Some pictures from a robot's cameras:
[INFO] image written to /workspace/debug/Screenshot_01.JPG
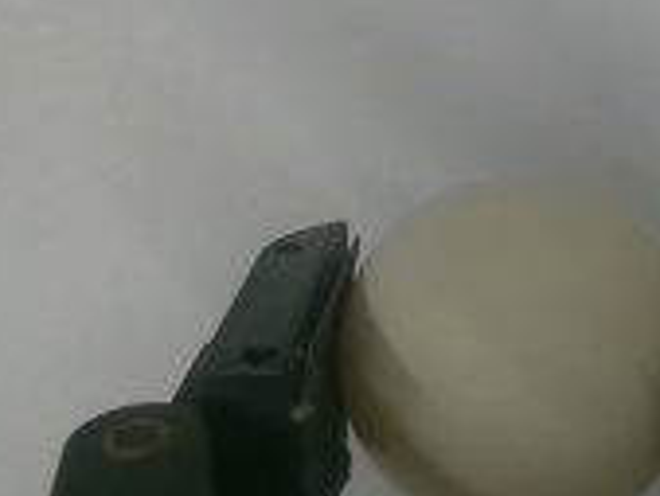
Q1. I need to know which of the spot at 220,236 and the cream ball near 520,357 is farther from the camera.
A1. spot at 220,236

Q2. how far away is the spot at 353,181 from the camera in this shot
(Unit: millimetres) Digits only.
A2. 166

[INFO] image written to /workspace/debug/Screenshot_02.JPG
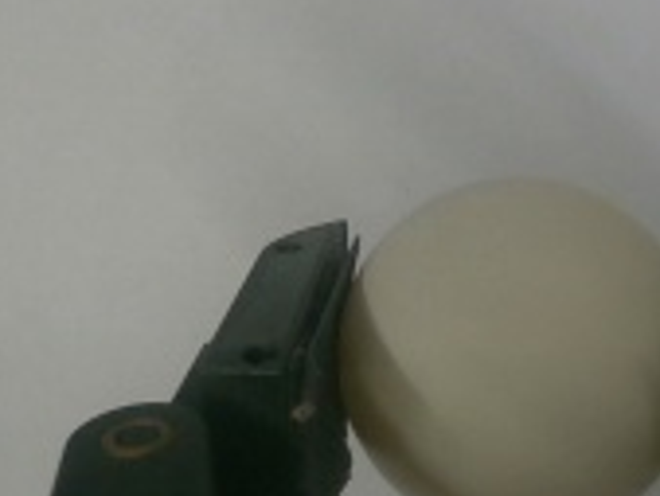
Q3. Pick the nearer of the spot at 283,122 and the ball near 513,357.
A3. ball near 513,357

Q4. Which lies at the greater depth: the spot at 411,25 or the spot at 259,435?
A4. spot at 411,25

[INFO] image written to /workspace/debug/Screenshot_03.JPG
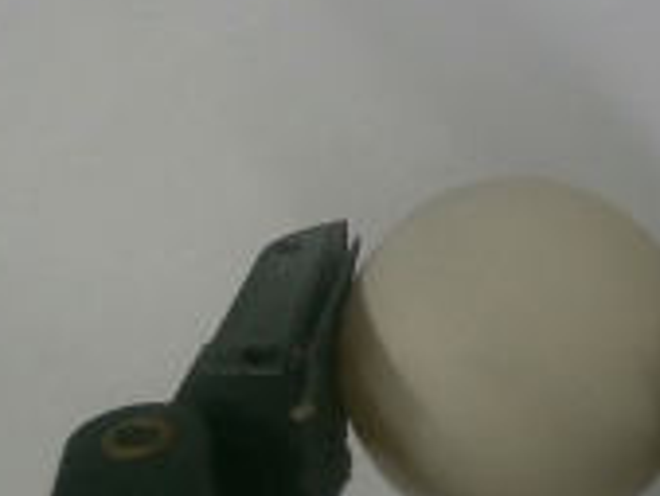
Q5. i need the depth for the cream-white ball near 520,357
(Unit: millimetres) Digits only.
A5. 82

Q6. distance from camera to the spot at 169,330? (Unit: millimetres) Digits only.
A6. 234

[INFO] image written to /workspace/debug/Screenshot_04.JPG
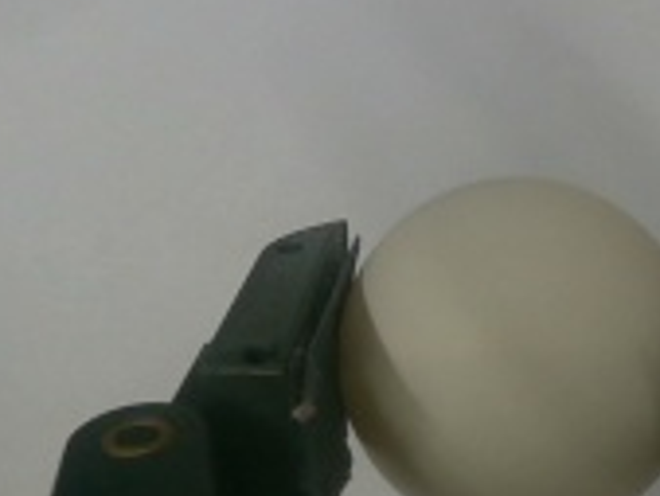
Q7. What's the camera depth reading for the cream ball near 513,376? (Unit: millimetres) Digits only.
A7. 82

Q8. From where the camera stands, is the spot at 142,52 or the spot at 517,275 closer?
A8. spot at 517,275

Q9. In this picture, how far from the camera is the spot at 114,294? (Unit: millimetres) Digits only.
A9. 276

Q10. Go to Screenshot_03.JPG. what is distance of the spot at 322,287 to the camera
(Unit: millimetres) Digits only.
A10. 93

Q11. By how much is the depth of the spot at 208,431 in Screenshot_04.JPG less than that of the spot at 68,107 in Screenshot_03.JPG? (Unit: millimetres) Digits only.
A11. 179

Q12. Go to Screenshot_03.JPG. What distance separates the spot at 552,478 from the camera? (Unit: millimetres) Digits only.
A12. 81

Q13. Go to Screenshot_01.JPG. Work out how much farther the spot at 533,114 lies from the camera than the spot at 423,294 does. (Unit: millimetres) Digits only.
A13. 78

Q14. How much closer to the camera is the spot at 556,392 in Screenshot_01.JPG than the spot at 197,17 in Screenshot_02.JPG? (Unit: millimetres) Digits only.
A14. 139

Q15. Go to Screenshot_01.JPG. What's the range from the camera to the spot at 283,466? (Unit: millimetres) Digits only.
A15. 76

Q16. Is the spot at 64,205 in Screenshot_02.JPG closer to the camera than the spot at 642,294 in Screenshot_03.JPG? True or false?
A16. False

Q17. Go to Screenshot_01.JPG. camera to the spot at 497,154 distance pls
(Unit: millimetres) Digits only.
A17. 164

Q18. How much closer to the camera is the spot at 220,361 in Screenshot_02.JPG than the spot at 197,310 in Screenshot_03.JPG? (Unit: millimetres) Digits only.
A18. 156

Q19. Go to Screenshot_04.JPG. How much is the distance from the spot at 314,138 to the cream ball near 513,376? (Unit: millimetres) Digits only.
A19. 209

